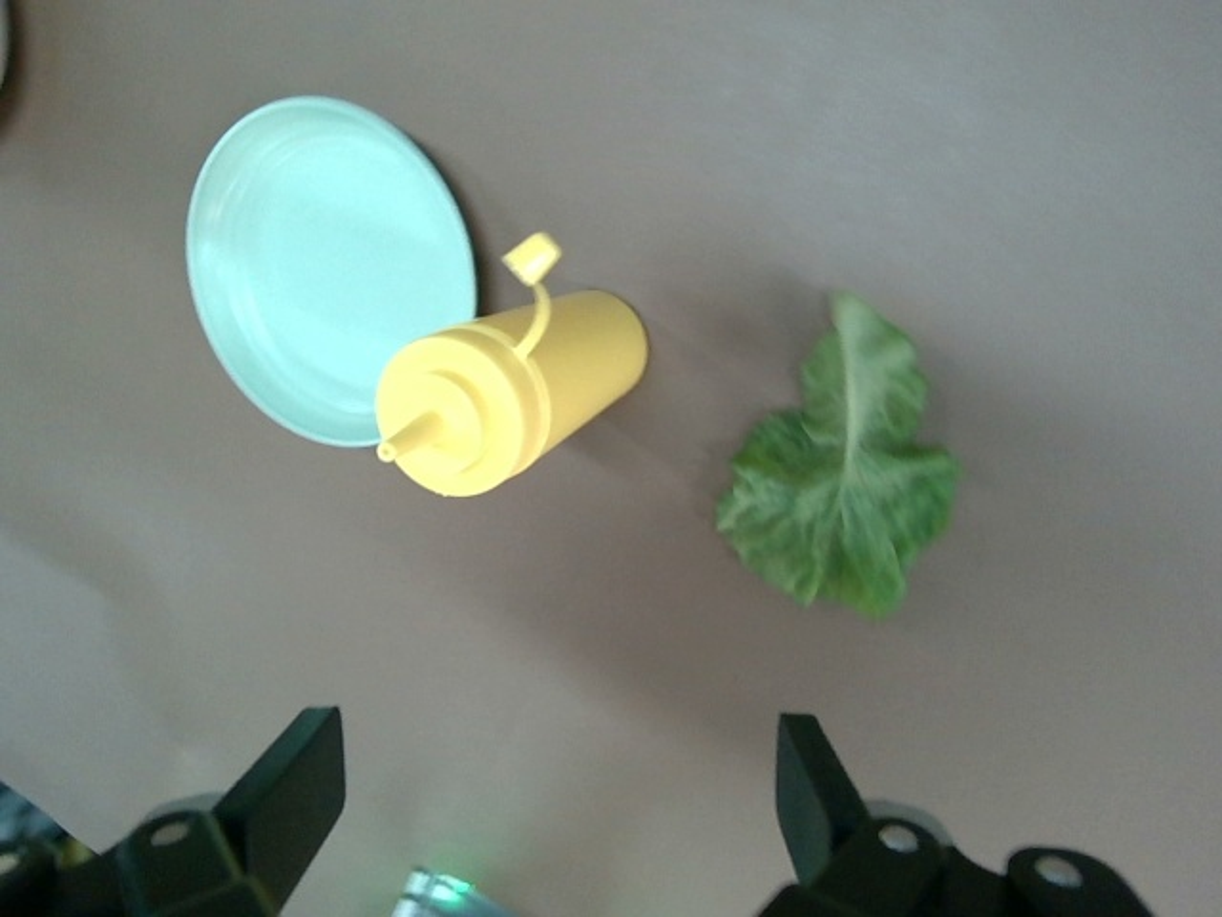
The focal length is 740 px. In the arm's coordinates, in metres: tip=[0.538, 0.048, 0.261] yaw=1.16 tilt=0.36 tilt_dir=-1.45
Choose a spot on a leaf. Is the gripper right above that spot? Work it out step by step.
Leaf: at (829, 511)
Going straight down, the gripper lands at: (743, 432)
Offset right in the picture ≈ 0.049 m
Offset up in the picture ≈ -0.035 m
Picture right, in the arm's axes = (cos(yaw), sin(yaw)) = (cos(1.16), sin(1.16)) = (0.399, 0.917)
Picture up, in the arm's axes = (-sin(yaw), cos(yaw)) = (-0.917, 0.399)
Move = offset right * picture right + offset up * picture up = 0.049 * (0.399, 0.917) + (-0.035) * (-0.917, 0.399) = (0.052, 0.031) m
Target = tip + move = (0.538, 0.048) + (0.052, 0.031) = (0.590, 0.079) m
Length of the move = sqrt(0.052^2 + 0.031^2) = 0.061 m
Lined up (within 0.02 m)? 0.061 >= 0.02, so no
